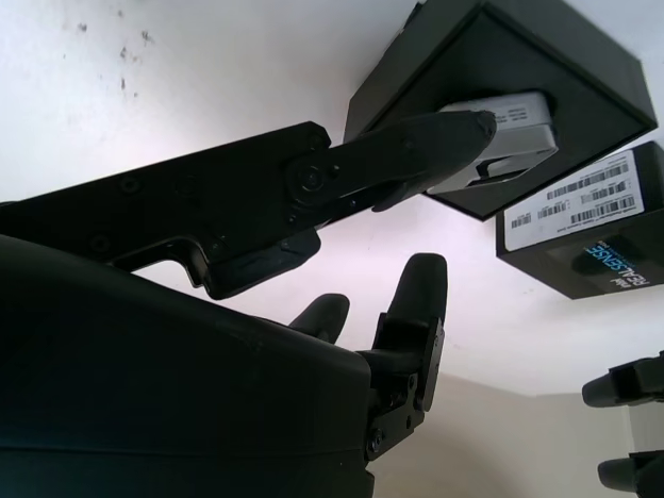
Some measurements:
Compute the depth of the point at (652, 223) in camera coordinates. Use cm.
About 19.7 cm.

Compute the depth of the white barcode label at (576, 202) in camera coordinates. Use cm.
About 22.2 cm.

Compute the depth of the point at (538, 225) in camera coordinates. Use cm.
About 23.7 cm.

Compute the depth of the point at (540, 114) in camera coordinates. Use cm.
About 14.3 cm.

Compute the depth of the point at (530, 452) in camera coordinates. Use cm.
About 100.5 cm.

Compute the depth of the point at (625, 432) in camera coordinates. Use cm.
About 109.9 cm.

